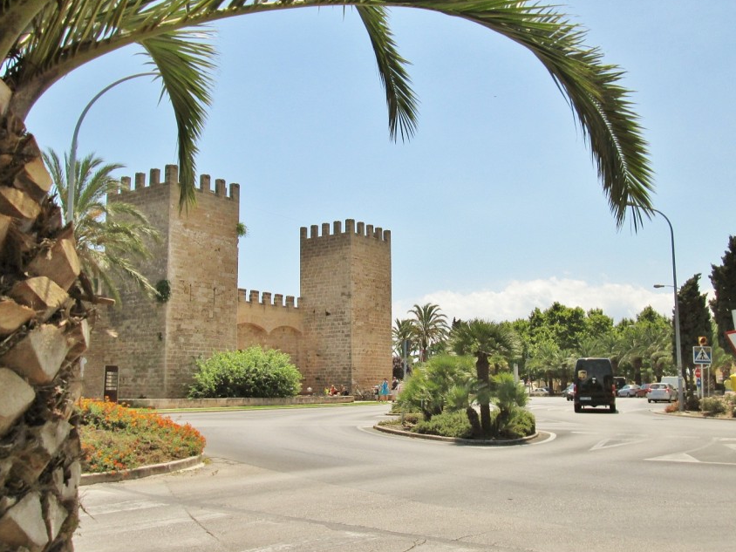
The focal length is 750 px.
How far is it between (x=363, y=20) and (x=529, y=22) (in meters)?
1.43

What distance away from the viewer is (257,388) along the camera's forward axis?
34884 millimetres

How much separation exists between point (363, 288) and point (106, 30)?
42.7m

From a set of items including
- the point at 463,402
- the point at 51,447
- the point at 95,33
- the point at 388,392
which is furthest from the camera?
the point at 388,392

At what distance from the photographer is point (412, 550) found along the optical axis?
6048mm

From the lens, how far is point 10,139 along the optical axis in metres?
2.68

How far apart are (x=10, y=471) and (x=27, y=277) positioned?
2.08 ft

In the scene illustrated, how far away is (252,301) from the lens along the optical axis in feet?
143

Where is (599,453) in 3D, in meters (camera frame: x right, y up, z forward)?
(4.40, -3.37, 14.17)

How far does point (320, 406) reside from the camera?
113ft

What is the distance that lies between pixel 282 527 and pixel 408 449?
7.85 meters

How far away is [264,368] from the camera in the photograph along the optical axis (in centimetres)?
3523

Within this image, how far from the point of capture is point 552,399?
57.0m

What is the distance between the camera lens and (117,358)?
3625 centimetres

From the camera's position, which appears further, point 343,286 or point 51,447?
point 343,286

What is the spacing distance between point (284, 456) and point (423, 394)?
22.5ft

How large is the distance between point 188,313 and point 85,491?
27138 millimetres

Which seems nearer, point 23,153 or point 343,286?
point 23,153

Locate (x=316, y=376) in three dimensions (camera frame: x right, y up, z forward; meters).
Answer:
(-3.17, -6.23, 46.46)

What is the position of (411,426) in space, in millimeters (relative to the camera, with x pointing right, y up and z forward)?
(1109, -3878, 19191)

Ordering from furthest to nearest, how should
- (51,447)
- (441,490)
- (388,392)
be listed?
(388,392)
(441,490)
(51,447)

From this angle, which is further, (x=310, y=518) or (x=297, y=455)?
(x=297, y=455)

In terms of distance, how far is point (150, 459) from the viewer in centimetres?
1148
